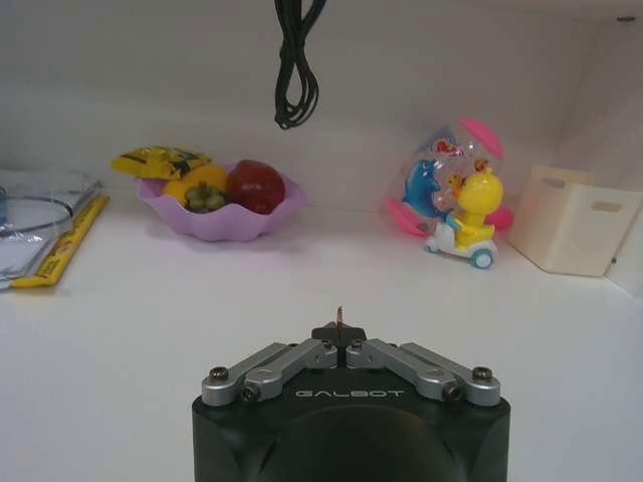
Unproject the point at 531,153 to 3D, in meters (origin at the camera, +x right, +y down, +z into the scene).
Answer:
(0.354, -0.149, 0.633)

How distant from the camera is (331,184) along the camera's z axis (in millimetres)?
624

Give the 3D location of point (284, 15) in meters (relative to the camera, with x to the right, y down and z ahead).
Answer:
(-0.022, -0.172, 0.293)

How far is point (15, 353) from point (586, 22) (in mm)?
769

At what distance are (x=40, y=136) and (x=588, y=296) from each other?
0.752 meters

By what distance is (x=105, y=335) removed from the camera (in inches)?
11.71

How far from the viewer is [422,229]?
0.546m

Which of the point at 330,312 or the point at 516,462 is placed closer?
the point at 516,462

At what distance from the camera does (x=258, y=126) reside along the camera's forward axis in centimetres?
57.7

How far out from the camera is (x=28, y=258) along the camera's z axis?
35.4 centimetres

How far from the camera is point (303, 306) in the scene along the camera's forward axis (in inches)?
14.54

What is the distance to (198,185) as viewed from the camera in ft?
1.620

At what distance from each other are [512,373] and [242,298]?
24.0cm

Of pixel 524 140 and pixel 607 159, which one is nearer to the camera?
pixel 607 159

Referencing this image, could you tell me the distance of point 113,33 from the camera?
511 millimetres

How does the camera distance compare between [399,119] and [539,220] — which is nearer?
[539,220]

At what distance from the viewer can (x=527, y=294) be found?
0.444 metres

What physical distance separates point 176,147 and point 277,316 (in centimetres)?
35.3

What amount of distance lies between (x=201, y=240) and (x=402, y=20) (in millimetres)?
404

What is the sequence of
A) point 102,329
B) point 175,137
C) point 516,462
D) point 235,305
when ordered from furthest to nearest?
point 175,137 > point 235,305 > point 102,329 > point 516,462

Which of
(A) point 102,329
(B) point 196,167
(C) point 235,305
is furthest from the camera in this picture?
(B) point 196,167

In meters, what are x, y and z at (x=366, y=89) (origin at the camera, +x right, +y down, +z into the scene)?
(0.075, -0.226, 0.570)

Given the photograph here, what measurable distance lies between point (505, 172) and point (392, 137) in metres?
0.205
